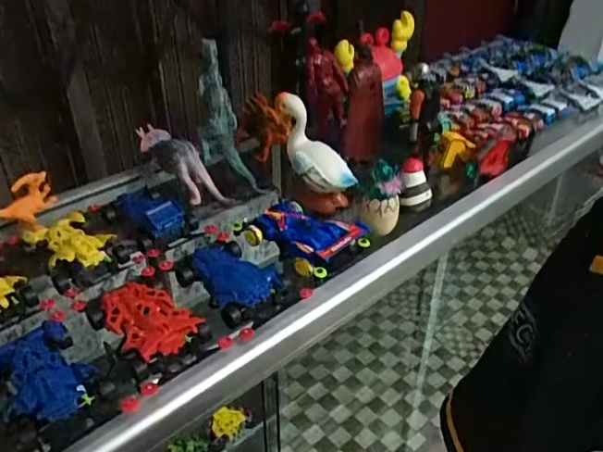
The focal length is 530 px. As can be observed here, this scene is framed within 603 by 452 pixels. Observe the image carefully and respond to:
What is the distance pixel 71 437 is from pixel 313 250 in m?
0.278

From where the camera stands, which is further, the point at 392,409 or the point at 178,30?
the point at 392,409

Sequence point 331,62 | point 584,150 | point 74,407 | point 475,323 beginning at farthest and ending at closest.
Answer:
point 475,323 > point 584,150 > point 331,62 > point 74,407

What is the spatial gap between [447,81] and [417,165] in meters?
0.432

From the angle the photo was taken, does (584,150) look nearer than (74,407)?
No

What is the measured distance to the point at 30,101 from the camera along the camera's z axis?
2.880ft

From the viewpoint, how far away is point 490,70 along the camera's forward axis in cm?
109.0

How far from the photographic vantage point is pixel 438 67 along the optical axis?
106.2cm

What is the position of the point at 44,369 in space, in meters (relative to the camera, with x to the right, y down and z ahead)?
(-0.207, 0.115, 0.429)

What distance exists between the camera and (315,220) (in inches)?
23.58

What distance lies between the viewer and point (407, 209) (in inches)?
25.41

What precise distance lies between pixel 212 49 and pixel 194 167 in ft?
0.637

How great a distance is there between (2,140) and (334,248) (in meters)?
0.697

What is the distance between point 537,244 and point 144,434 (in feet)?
7.218

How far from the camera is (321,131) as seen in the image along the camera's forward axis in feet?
2.723

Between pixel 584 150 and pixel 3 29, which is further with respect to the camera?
pixel 584 150

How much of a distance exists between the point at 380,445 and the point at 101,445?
53.15 inches

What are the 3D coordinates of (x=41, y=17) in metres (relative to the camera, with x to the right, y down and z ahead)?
(-0.385, -0.308, 0.788)

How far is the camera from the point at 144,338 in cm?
45.1

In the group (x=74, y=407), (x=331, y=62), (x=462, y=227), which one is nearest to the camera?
(x=74, y=407)

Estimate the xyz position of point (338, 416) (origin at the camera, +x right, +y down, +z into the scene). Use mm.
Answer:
(117, 594, 1668)

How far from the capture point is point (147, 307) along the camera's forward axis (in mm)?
488

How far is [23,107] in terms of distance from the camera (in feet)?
2.906
